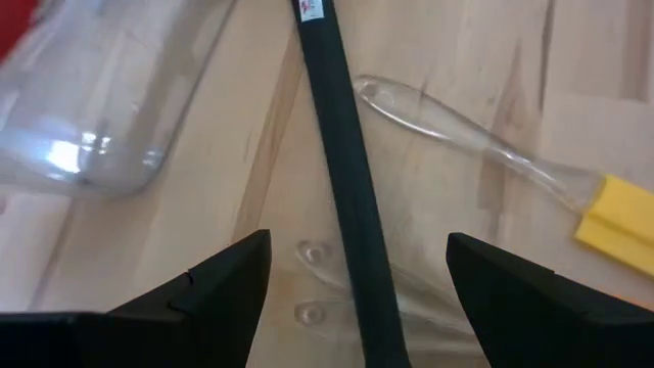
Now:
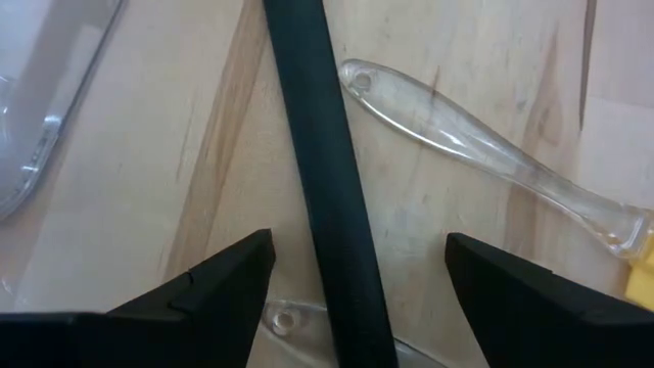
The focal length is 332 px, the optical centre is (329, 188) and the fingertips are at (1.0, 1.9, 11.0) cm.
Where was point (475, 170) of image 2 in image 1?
[455, 149]
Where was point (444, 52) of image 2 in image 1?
[430, 65]
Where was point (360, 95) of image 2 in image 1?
[368, 99]
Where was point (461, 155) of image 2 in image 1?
[444, 139]
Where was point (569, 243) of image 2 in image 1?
[532, 201]
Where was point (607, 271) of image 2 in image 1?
[565, 223]
